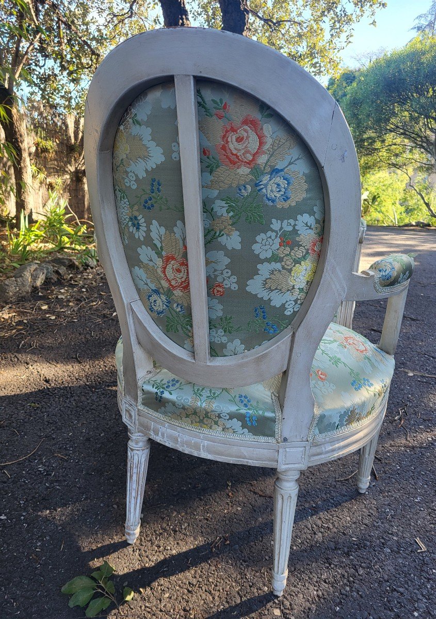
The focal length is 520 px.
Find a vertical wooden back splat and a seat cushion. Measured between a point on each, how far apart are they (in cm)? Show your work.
Vertical wooden back splat: at (194, 208), depth ≈ 80.5 cm
Seat cushion: at (259, 404), depth ≈ 97.0 cm
Offset across the image ≈ 35.4 cm
Depth offset = 97.0 − 80.5 = 16.5 cm
Straight-line distance = √(offset across the image² + depth offset²) = √(35.4² + 16.5²) = 39.1 cm
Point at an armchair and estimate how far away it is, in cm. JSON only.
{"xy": [237, 262], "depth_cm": 85.1}
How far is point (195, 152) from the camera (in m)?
0.766
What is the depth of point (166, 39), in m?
0.715
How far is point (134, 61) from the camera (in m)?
0.745
